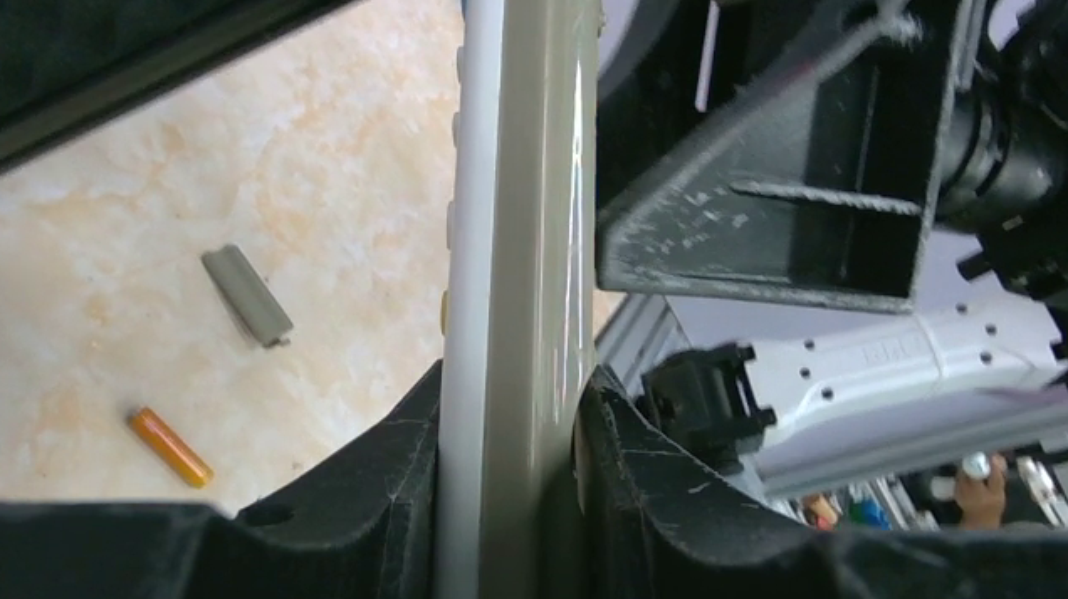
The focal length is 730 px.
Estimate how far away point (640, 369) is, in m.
0.743
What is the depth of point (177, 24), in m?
0.219
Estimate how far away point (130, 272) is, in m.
0.340
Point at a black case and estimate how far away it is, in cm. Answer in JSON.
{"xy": [14, 7], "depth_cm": 23.2}
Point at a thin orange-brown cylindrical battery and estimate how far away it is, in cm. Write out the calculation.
Location: (151, 430)
Edge pixels: (135, 413), (205, 483)
Size in pixels = sqrt((205 - 135)^2 + (483 - 413)^2) = 99 px
True size ≈ 4.3 cm
Depth = focal length * true size / size in pixels = 730 * 4.3 / 99 = 31.7 cm
